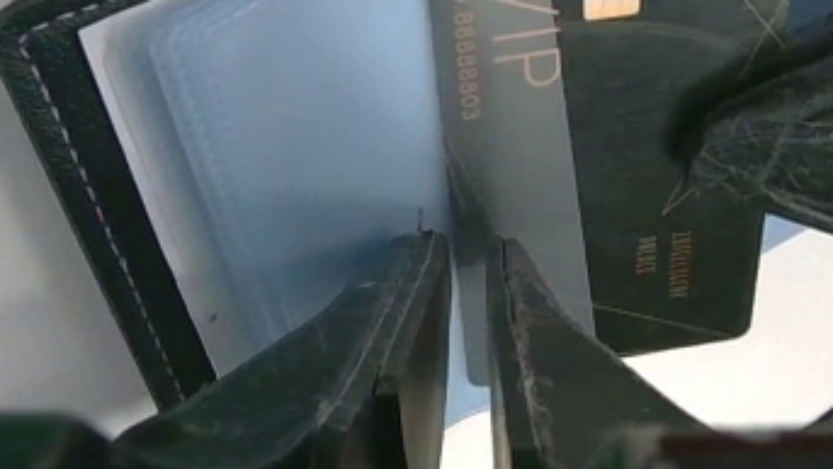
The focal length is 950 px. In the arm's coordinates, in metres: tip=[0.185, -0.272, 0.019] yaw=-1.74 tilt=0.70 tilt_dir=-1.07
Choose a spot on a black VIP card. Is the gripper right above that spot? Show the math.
Black VIP card: at (579, 25)
Going straight down, the gripper lands at: (450, 237)
Error right in the picture ~ 0.020 m
Error up in the picture ~ 0.033 m
Picture right, in the arm's axes = (cos(yaw), sin(yaw)) = (cos(-1.74), sin(-1.74)) = (-0.168, -0.986)
Picture up, in the arm's axes = (-sin(yaw), cos(yaw)) = (0.986, -0.168)
Move = error right * picture right + error up * picture up = 0.020 * (-0.168, -0.986) + 0.033 * (0.986, -0.168) = (0.029, -0.025) m
New position = tip + move = (0.185, -0.272) + (0.029, -0.025) = (0.214, -0.297) m
Distance to move = sqrt(0.029**2 + (-0.025)**2) = 0.038 m
Lined up (within 0.02 m)? 0.038 >= 0.02, so no
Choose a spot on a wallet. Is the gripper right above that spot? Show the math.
Wallet: at (227, 98)
Going straight down, the gripper lands at: (450, 237)
Error right in the picture ~ -0.032 m
Error up in the picture ~ 0.031 m
Picture right, in the arm's axes = (cos(yaw), sin(yaw)) = (cos(-1.74), sin(-1.74)) = (-0.168, -0.986)
Picture up, in the arm's axes = (-sin(yaw), cos(yaw)) = (0.986, -0.168)
Move = error right * picture right + error up * picture up = -0.032 * (-0.168, -0.986) + 0.031 * (0.986, -0.168) = (0.036, 0.026) m
New position = tip + move = (0.185, -0.272) + (0.036, 0.026) = (0.221, -0.246) m
Distance to move = sqrt(0.036**2 + 0.026**2) = 0.044 m
Lined up (within 0.02 m)? 0.044 >= 0.02, so no
